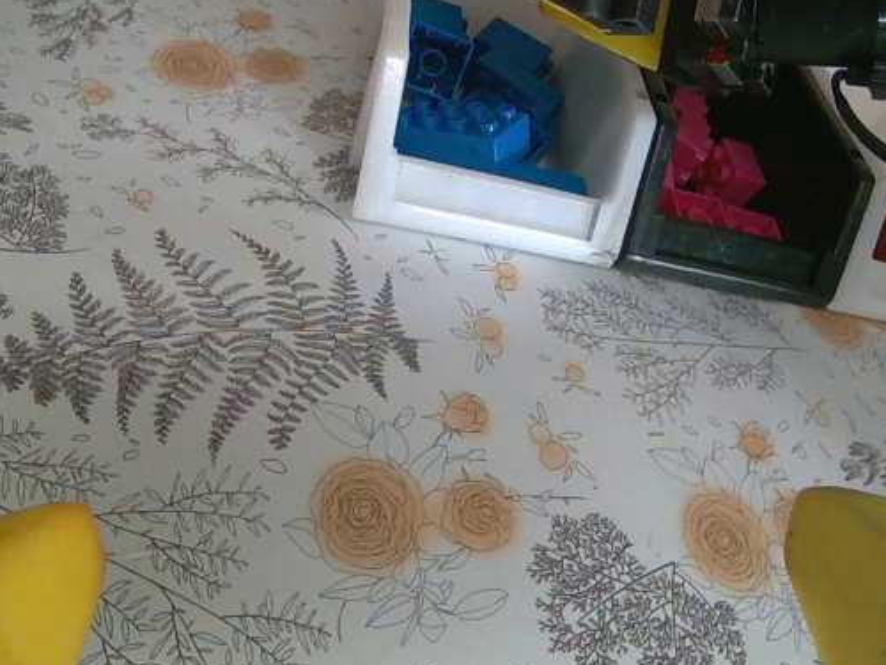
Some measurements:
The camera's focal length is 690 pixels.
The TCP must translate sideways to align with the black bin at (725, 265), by 0.137 m to the right.
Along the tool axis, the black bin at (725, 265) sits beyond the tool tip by 0.227 m.
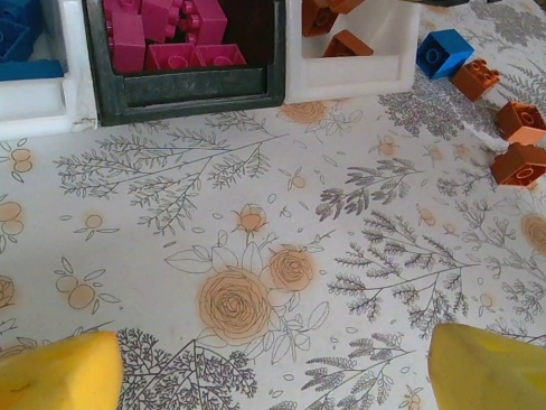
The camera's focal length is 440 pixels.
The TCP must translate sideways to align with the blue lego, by 0.161 m to the right.
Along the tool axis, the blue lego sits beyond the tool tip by 0.346 m.
